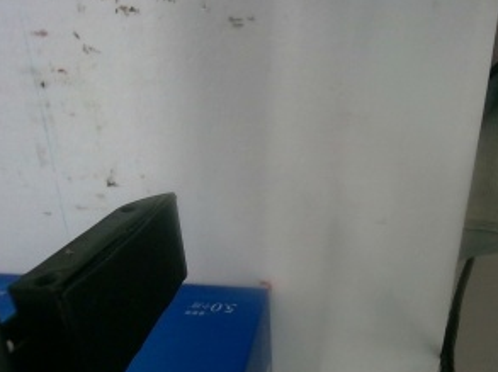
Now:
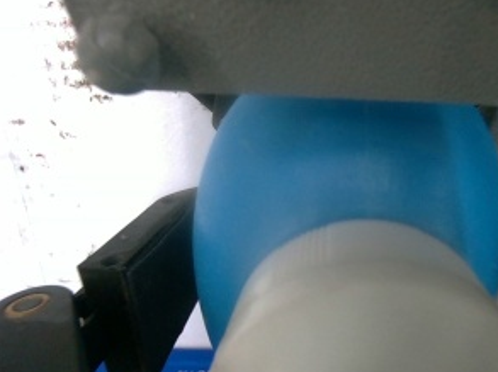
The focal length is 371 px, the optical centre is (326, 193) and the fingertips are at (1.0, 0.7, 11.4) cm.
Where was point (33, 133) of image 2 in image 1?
[55, 46]
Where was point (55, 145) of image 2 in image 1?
[77, 60]
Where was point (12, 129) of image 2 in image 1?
[35, 41]
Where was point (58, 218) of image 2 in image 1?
[78, 140]
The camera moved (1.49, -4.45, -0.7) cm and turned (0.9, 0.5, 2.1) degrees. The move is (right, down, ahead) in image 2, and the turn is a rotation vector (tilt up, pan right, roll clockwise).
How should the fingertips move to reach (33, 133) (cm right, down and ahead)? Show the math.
In image 1: (55, 46)
Lens distortion: small
Without the rotation = (55, 46) rotated by (-0.9, -0.5, -2.1) degrees = (47, 62)
Disparity in y = 62 - 133 = -71 px
Pixels from centre = 62 - 193 = -131 px
Depth = (focal length * move down - pixels from centre * move ahead) / disparity = (371 * (-4.45) - (-131) * (-0.7)) / (-71) = (-1650.95 - 91.7) / (-71) = -1742.65 / (-71) = 24.5 cm
Right of the camera ~ -19.7 cm
Down from the camera ~ -4.1 cm
Offset = (right, down, depth) - fingertips = (-19.7, -4.1, 24.5) - (1.0, 0.7, 11.4) = (-20.7, -4.8, 13.1) cm
Would closing now pinch that exact spot? no
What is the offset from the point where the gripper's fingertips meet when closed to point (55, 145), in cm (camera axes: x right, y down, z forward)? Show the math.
In image 1: (77, 60)
Lens distortion: small
Without the rotation = (77, 60) rotated by (-0.9, -0.5, -2.1) degrees = (69, 75)
Disparity in y = 75 - 145 = -70 px
Pixels from centre = 75 - 193 = -118 px
Depth = (focal length * move down - pixels from centre * move ahead) / disparity = (371 * (-4.45) - (-118) * (-0.7)) / (-70) = (-1650.95 - 82.6) / (-70) = -1733.55 / (-70) = 24.8 cm
Right of the camera ~ -18.4 cm
Down from the camera ~ -3.3 cm
Offset = (right, down, depth) - fingertips = (-18.4, -3.3, 24.8) - (1.0, 0.7, 11.4) = (-19.4, -4.0, 13.4) cm
Would closing now pinch that exact spot? no
